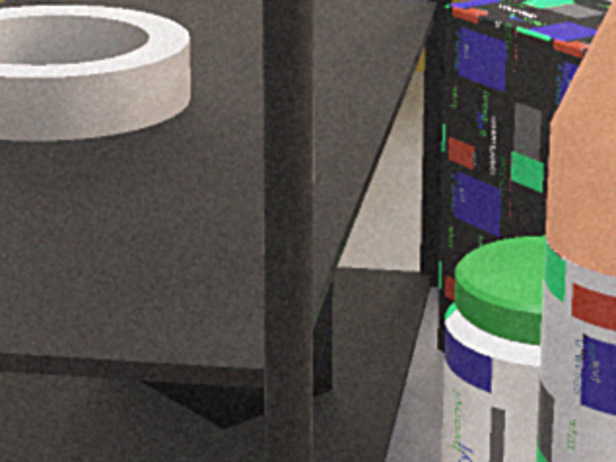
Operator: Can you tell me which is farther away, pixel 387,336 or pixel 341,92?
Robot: Pixel 387,336.
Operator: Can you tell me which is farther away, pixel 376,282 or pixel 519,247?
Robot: Pixel 376,282.
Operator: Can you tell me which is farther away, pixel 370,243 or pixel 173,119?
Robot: Pixel 370,243.
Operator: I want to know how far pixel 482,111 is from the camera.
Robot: 80.3 cm.
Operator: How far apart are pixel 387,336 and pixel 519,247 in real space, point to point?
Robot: 19.2 cm.
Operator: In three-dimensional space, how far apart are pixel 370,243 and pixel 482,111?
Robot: 20.5 cm.
